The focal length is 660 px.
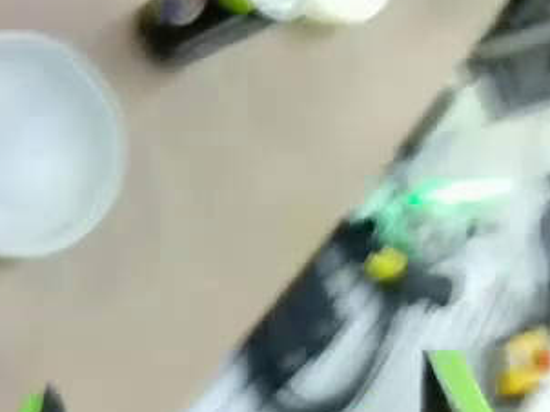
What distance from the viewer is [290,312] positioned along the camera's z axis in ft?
2.24

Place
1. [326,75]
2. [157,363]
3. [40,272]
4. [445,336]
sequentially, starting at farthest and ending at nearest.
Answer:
[445,336]
[326,75]
[157,363]
[40,272]

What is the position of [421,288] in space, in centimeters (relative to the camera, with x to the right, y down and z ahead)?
(18.2, 10.4, 80.4)

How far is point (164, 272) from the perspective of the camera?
42.7cm

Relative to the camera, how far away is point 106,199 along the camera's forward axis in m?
0.37

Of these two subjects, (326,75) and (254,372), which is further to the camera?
(254,372)

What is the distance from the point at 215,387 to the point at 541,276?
28.88 inches

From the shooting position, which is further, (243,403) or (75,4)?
(243,403)

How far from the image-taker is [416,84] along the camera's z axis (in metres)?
0.65

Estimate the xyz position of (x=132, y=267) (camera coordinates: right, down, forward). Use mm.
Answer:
(-90, 40, 410)

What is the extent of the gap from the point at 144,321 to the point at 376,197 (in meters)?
0.47

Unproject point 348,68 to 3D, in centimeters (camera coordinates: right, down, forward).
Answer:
(6.7, -12.1, 57.8)

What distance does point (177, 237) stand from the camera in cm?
43.7

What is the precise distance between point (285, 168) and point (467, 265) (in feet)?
1.58

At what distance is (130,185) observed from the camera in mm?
415

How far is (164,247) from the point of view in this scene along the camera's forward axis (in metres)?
0.43

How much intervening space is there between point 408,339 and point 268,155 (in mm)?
440

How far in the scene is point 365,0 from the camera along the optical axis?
0.52 meters

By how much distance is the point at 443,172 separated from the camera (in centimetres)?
86.4

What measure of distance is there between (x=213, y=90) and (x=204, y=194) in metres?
0.08

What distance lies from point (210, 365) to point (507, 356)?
65.8 centimetres

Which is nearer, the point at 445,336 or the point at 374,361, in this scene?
the point at 374,361

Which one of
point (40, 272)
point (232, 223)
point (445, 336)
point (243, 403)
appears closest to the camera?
point (40, 272)
